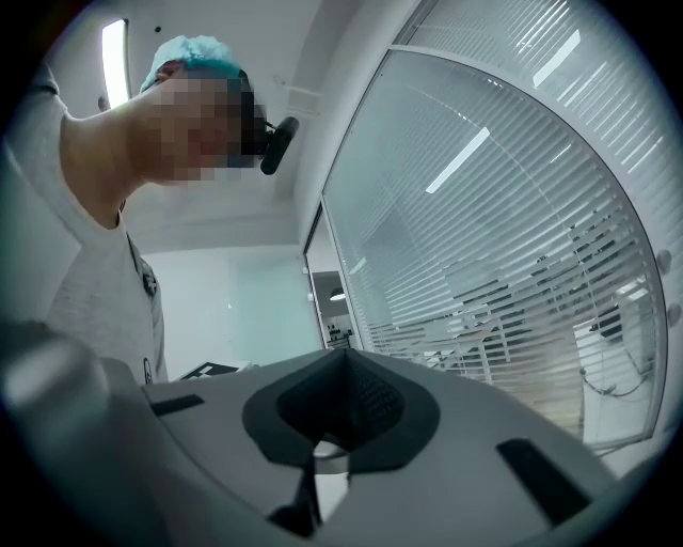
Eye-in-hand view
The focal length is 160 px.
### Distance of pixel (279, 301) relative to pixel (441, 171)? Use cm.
178.3cm

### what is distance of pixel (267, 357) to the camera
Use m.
1.459m

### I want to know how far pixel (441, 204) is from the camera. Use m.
0.422m

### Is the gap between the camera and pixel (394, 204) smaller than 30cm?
No

